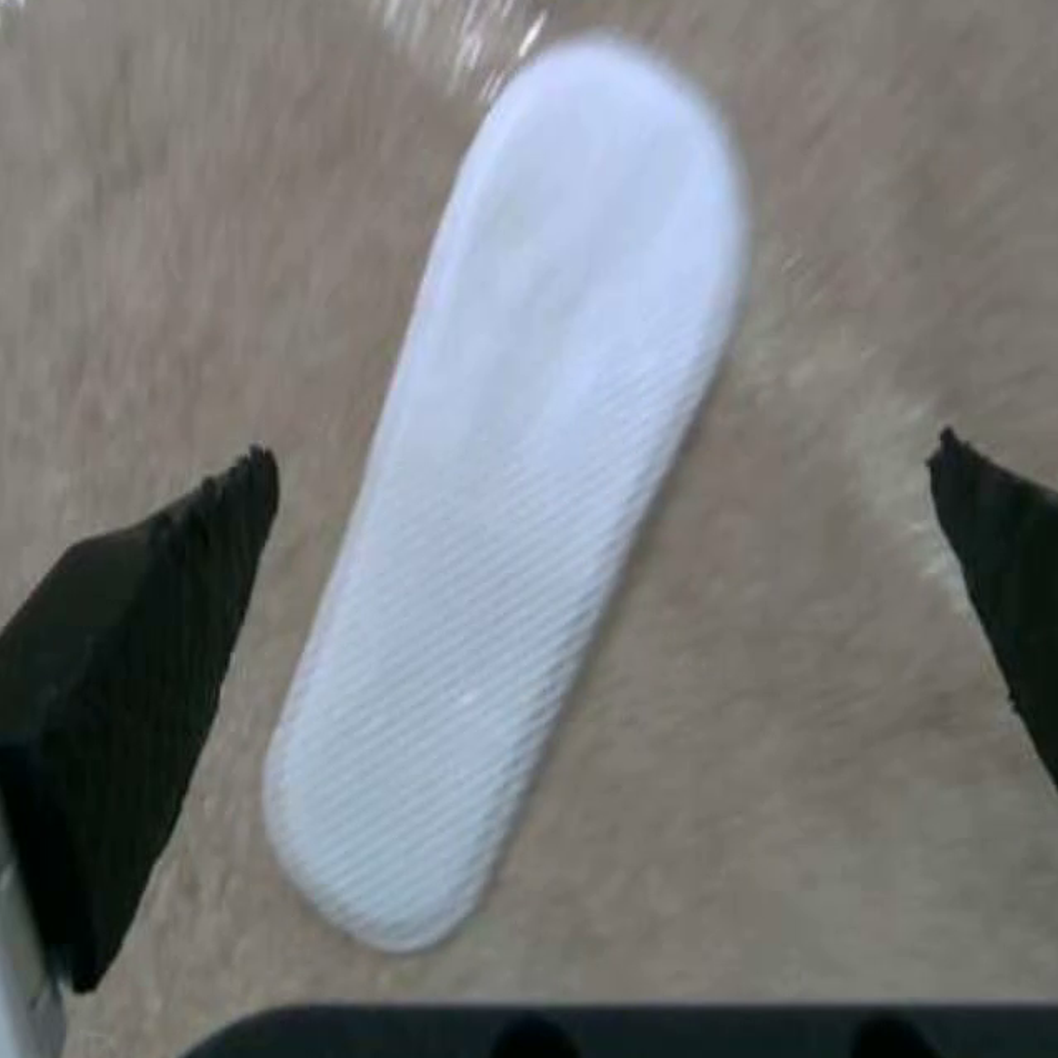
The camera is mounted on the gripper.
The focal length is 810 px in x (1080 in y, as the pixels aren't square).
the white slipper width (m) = 0.101
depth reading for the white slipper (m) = 0.303
